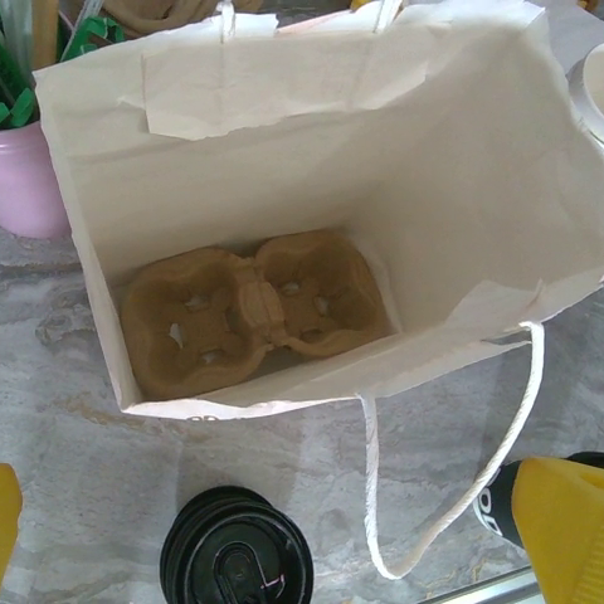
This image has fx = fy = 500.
What advance is still needed to bring the fingertips level with the cardboard carrier at pixel [251, 308] (cm)? Roughly is fine.

The cardboard carrier at pixel [251, 308]: 26 centimetres.

